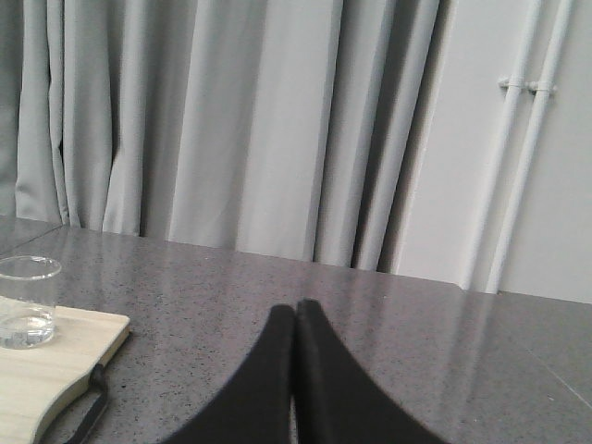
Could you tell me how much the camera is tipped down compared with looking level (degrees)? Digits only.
12

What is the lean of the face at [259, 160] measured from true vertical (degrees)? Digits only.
1

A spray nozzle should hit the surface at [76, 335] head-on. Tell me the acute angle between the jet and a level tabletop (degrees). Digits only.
89

